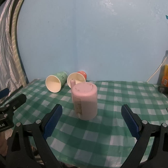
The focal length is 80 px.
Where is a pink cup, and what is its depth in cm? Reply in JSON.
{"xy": [84, 100], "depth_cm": 18.7}
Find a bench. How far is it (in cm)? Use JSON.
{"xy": [121, 98], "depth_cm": 30.7}
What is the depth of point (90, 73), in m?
0.443
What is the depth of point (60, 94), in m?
0.338
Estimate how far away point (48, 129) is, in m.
0.063
